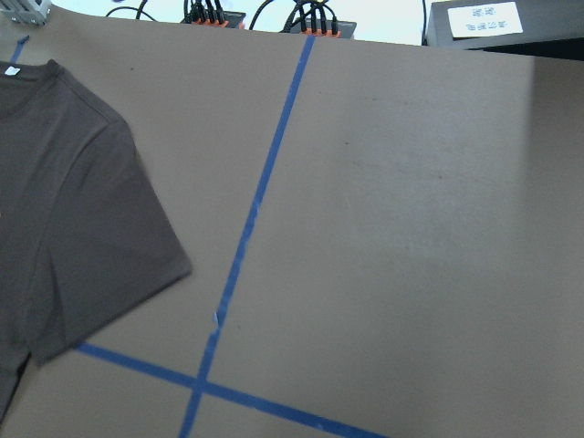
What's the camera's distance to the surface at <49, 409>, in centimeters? The surface at <49, 409> sits about 39.3 centimeters away.
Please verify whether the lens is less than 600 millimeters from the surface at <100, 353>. Yes
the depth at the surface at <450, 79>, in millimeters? Depth: 453 millimeters.
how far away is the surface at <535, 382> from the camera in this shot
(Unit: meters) Looks like 0.339 meters.
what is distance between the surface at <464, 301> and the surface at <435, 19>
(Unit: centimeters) approx 35.9 centimeters
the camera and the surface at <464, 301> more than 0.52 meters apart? No
